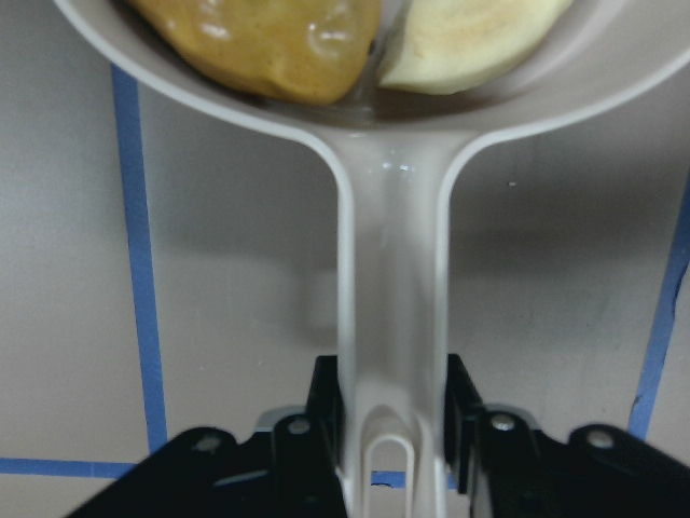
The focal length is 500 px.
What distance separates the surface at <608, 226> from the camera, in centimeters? 21.9 cm
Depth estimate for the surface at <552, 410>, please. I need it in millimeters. 247 mm
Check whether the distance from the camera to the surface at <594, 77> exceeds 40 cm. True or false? false
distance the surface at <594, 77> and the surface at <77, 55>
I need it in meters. 0.187 m
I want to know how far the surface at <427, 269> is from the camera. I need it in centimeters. 14.2 cm
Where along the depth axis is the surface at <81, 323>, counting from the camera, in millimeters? 229 mm
